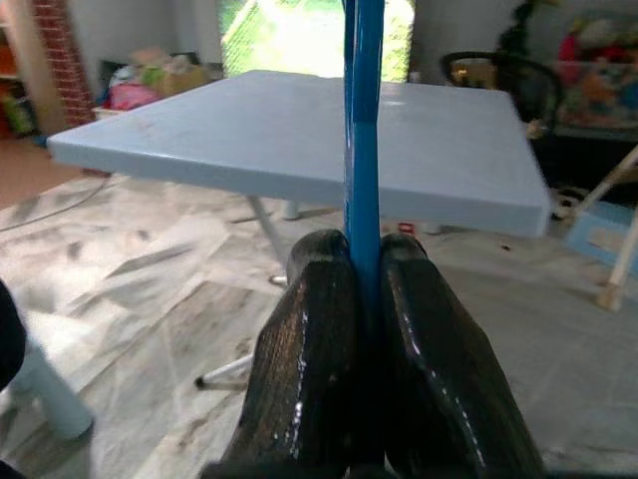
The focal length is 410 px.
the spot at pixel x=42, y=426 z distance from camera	0.99 m
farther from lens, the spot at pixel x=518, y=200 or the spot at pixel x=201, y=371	the spot at pixel x=201, y=371
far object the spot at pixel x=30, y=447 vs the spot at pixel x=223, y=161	the spot at pixel x=30, y=447
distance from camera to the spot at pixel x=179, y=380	1.10 m
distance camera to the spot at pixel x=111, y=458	0.92 m
